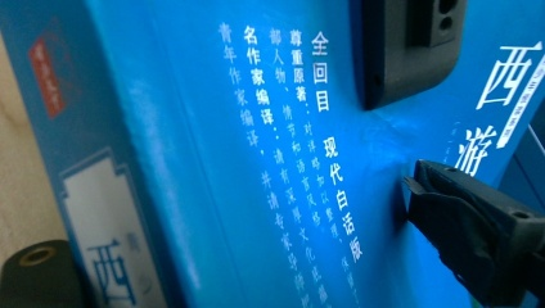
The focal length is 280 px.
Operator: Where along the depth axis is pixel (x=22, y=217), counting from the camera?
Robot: Around 2.9in
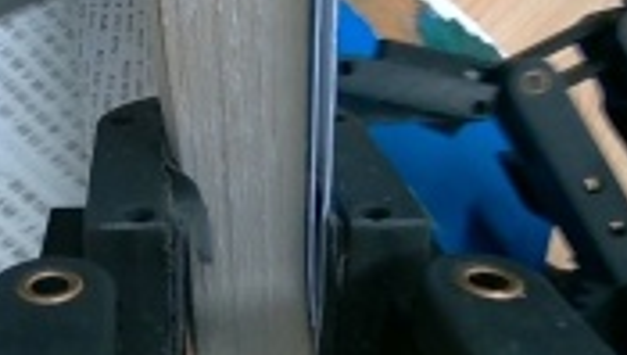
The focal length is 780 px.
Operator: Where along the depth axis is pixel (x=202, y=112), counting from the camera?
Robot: Around 3.6in
